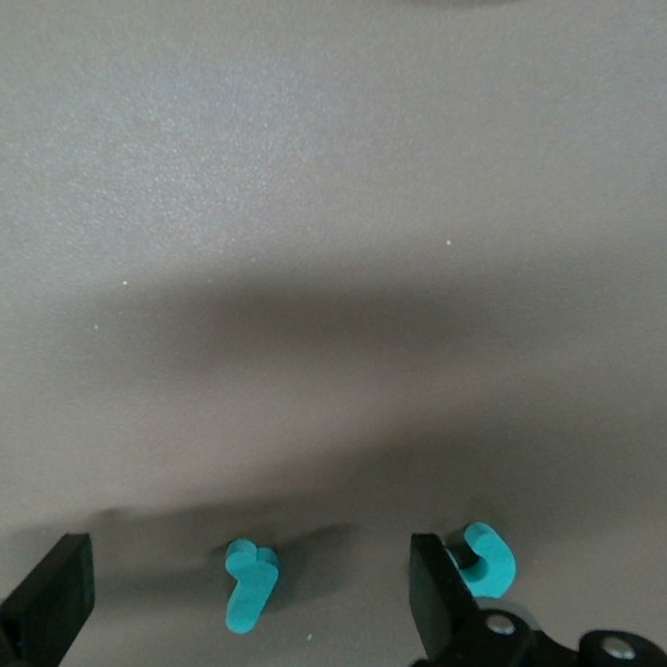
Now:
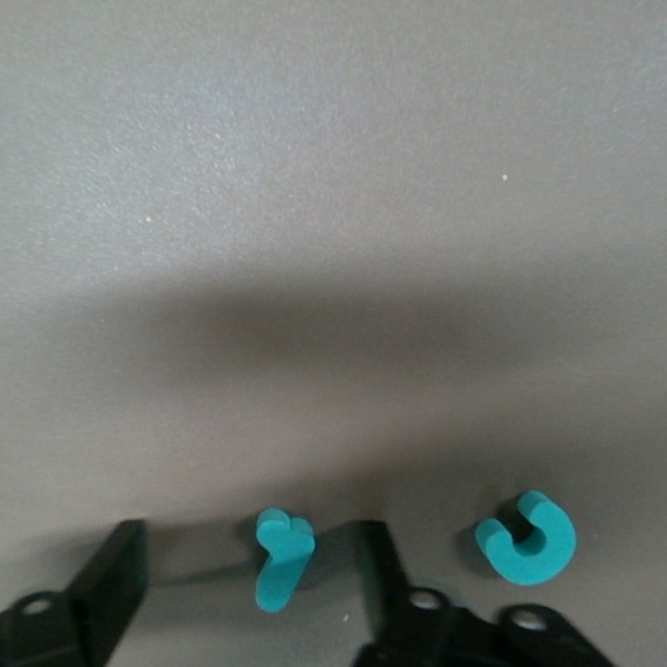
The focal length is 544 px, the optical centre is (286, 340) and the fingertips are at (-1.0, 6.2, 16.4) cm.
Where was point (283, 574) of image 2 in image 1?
[250, 599]
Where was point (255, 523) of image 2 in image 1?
[225, 551]
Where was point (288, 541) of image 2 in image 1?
[254, 571]
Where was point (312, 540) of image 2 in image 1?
[276, 569]
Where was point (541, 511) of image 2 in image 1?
[485, 542]
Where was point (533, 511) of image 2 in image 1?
[477, 541]
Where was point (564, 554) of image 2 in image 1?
[505, 580]
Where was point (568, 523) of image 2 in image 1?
[509, 554]
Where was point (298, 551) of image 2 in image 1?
[264, 579]
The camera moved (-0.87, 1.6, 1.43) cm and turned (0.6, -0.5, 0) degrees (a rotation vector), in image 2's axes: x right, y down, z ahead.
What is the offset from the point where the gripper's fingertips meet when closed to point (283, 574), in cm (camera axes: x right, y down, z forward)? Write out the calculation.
In image 1: (250, 599)
Lens distortion: small
Without the rotation = (250, 599) rotated by (-0.6, 0.5, 0) degrees = (255, 606)
Shift in y = 606 - 574 = 32 px
Pixels from centre = 606 - 340 = 266 px
Depth = (focal length * move down - pixels from centre * move ahead) / shift = (544 * 1.6 - 266 * 1.43) / 32 = (870.4 - 380.38) / 32 = 490.02 / 32 = 15.3 cm
Right of the camera = (x - centre x) * depth / focal length = (283 - 286) * 15.3 / 544 = -0.1 cm
Down from the camera = (y - centre y) * depth / focal length = (574 - 340) * 15.3 / 544 = 6.6 cm
From the fingertips = (right, down, depth) - fingertips = (-0.1, 6.6, 15.3) - (-1.0, 6.2, 16.4) = (0.9, 0.4, -1.1) cm
Is that point where the fingertips would close? yes
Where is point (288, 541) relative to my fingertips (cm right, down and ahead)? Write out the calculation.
In image 1: (254, 571)
Lens distortion: small
Without the rotation = (254, 571) rotated by (-0.6, 0.5, 0) degrees = (259, 578)
Shift in y = 578 - 541 = 37 px
Pixels from centre = 578 - 340 = 238 px
Depth = (focal length * move down - pixels from centre * move ahead) / shift = (544 * 1.6 - 238 * 1.43) / 37 = (870.4 - 340.34) / 37 = 530.06 / 37 = 14.3 cm
Right of the camera = (x - centre x) * depth / focal length = (288 - 286) * 14.3 / 544 = 0.1 cm
Down from the camera = (y - centre y) * depth / focal length = (541 - 340) * 14.3 / 544 = 5.3 cm
From the fingertips = (right, down, depth) - fingertips = (0.1, 5.3, 14.3) - (-1.0, 6.2, 16.4) = (1.1, -0.9, -2.1) cm
Is that point where the fingertips would close? maybe
